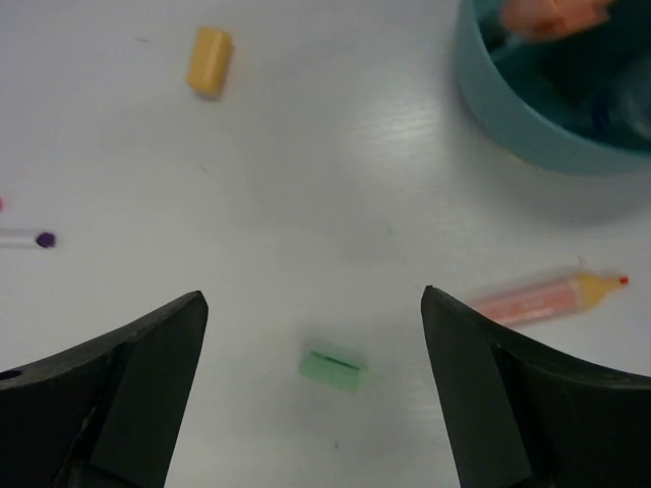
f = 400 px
Q1. If the robot grabbed the small pale orange eraser at 214,43 when it meant to grab the green eraser at 338,373, did it err to the left or right?
A1. Left.

Q2. When a scanner sweeps this picture from top to bottom, does it reach the green eraser at 338,373 later than the small pale orange eraser at 214,43?
A2. Yes.

Q3. To drag a cursor across this photo from the green eraser at 338,373 to the small pale orange eraser at 214,43, which way would you move the mouse, left or right?
A3. Left.

Q4. If the image is covered over from the top downward, is the small pale orange eraser at 214,43 hidden before the green eraser at 338,373?
A4. Yes.

